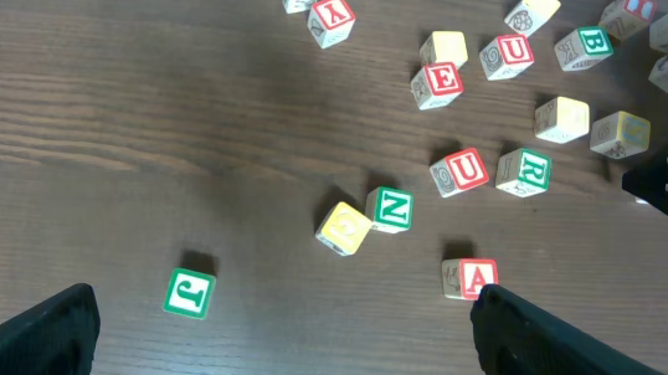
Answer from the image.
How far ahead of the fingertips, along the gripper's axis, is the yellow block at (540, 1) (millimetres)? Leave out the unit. 345
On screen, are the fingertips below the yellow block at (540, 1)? yes
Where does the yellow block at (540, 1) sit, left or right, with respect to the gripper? right
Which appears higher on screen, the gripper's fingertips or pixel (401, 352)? the gripper's fingertips
